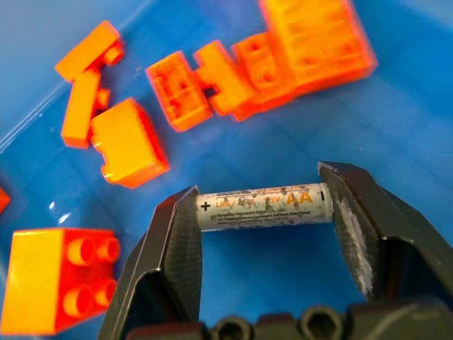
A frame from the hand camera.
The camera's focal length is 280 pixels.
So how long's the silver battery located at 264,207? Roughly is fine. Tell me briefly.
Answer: 5 centimeters.
